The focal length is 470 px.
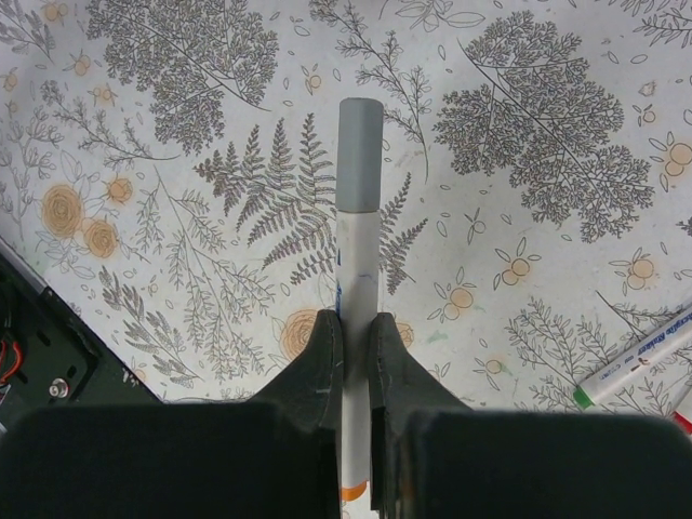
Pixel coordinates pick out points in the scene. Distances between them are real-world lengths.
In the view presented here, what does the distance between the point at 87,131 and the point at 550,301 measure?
331 mm

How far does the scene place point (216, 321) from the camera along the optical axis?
1.040 ft

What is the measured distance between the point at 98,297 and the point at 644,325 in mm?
355

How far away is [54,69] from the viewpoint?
346mm

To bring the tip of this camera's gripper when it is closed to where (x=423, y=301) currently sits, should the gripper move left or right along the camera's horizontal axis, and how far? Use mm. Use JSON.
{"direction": "right", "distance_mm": 41}

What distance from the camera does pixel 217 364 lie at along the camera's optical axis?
319 mm

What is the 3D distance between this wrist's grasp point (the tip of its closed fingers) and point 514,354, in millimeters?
145

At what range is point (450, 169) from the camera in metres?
0.263

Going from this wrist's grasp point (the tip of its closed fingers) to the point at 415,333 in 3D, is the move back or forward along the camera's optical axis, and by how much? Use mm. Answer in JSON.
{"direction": "forward", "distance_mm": 126}

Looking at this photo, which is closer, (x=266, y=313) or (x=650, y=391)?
(x=650, y=391)

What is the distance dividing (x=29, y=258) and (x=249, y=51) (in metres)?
0.235

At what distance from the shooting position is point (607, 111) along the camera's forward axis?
23.6 centimetres

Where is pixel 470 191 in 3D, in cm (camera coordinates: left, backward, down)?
(-7.0, -26.0, -3.8)

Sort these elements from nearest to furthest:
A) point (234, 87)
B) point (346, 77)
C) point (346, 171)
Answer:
point (346, 171)
point (346, 77)
point (234, 87)

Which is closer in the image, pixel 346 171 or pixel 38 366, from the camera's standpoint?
pixel 346 171

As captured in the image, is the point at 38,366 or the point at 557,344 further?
the point at 38,366

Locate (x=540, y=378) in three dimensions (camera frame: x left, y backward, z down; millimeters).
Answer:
(-108, -255, 67)

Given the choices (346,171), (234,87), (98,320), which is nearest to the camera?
(346,171)

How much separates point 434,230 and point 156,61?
0.718ft

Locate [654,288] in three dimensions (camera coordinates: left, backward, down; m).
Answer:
(-0.160, -0.234, 0.015)

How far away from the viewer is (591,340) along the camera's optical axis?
245mm

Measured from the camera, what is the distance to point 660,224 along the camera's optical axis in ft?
0.760

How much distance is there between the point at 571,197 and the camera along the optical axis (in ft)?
0.800

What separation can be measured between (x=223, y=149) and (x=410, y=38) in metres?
0.135

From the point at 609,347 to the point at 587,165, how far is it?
9.7 centimetres

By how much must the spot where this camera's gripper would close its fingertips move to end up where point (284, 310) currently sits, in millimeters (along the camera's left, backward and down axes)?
(43, -152, 13)

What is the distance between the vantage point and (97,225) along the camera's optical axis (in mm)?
343
